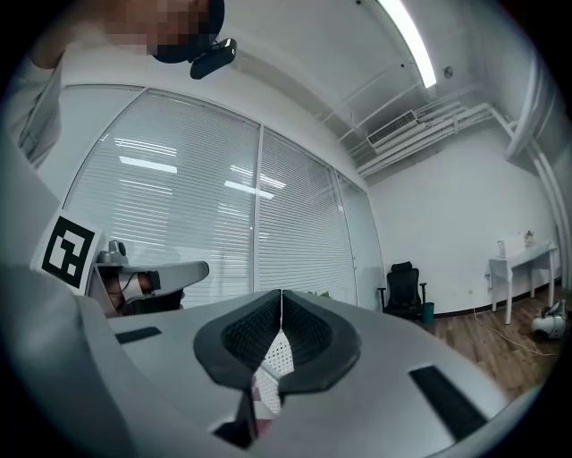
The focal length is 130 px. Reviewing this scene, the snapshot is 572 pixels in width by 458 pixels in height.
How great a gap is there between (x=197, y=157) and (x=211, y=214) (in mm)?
393

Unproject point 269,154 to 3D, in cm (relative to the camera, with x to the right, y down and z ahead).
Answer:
(-14.4, -61.7, 107.1)

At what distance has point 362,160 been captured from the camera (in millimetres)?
2475

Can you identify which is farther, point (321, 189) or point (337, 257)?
point (321, 189)

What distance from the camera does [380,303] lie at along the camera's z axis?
160.2 centimetres

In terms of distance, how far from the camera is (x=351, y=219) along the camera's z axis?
160.3cm

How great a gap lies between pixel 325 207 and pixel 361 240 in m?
0.758

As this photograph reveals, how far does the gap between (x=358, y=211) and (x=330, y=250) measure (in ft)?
3.428

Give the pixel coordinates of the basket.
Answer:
(273, 358)

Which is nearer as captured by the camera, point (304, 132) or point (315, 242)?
point (315, 242)

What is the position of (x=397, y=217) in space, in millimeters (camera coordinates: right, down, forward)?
(1999, -158, 2040)

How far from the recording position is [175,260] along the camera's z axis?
52.1cm

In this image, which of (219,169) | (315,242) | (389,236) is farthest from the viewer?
(389,236)

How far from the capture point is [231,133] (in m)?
0.911

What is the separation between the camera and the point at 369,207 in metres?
2.251

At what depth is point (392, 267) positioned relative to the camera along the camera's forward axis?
6.276 feet

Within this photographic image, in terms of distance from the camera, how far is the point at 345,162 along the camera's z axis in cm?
211.8

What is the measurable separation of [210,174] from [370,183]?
2.991m
